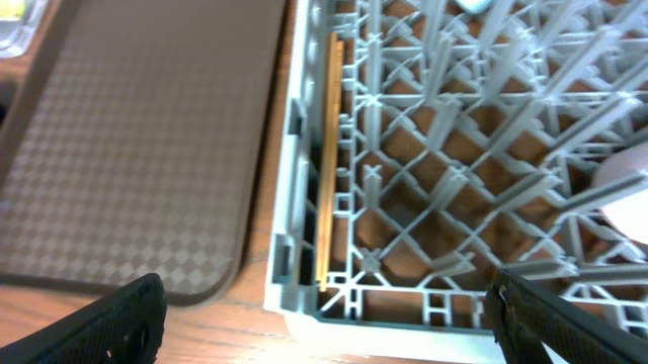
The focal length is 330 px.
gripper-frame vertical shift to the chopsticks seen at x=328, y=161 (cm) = down: 3.6
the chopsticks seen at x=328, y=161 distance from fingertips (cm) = 20.9
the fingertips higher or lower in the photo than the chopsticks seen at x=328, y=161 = lower
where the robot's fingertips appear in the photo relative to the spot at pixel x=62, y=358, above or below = above
